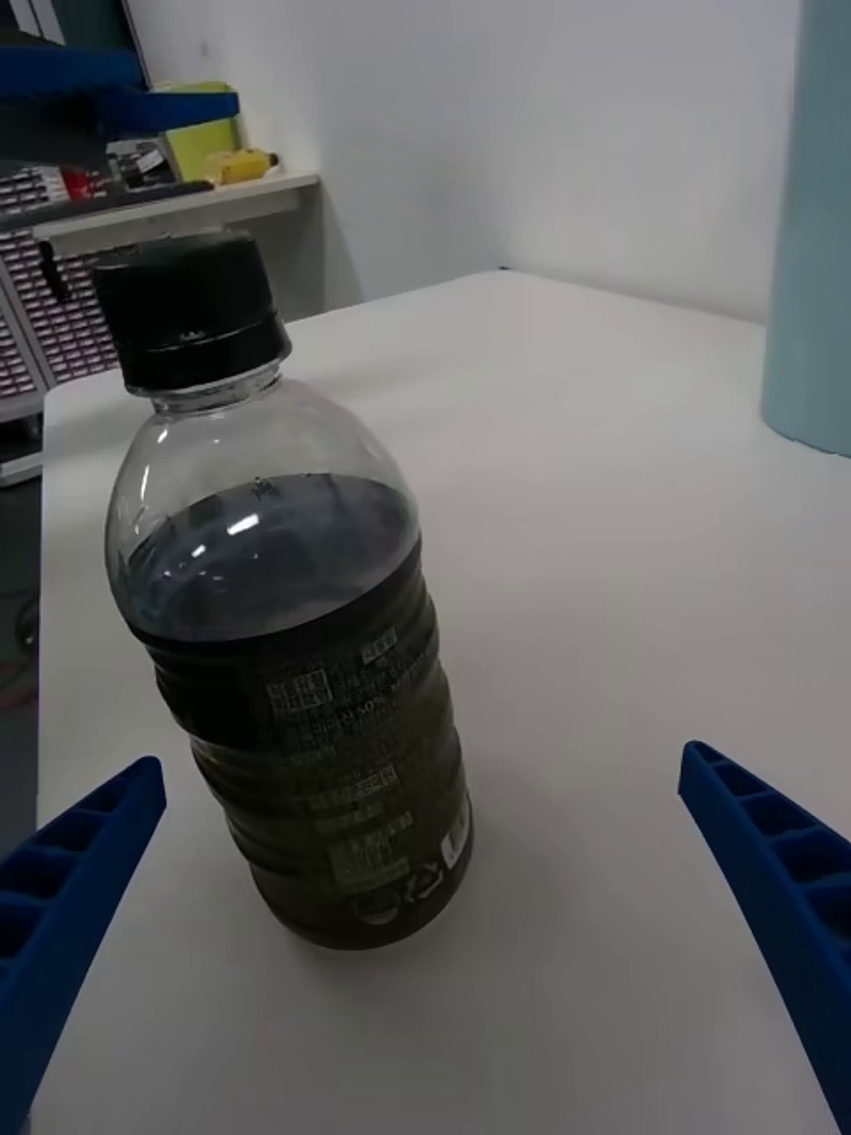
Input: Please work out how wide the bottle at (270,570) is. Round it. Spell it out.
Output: six centimetres
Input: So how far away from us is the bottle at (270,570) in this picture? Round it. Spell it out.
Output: thirteen centimetres
